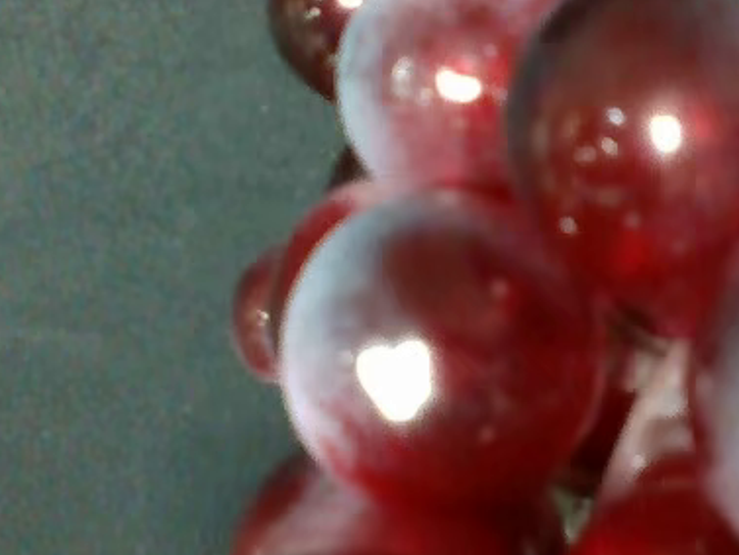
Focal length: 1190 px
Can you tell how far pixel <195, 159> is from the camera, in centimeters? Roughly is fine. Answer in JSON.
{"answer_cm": 17}
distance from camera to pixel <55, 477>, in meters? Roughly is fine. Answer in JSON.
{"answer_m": 0.18}
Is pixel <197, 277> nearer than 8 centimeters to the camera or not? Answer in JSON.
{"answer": false}
